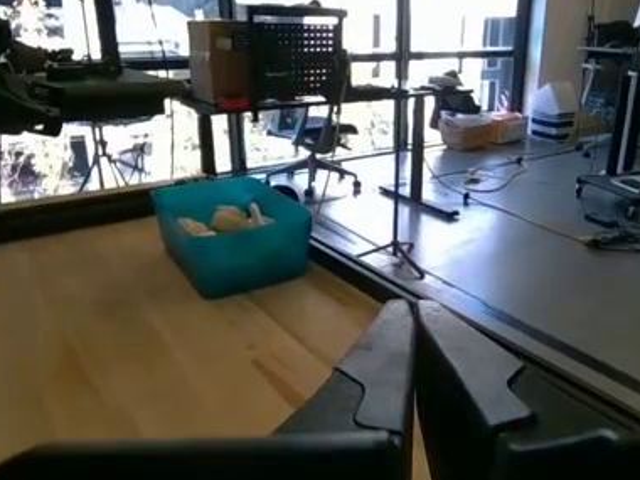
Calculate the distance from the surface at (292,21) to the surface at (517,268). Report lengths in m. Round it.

Around 1.6 m.

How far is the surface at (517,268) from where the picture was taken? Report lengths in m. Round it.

Around 2.6 m.

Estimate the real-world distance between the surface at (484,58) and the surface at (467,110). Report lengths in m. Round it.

Around 0.6 m.

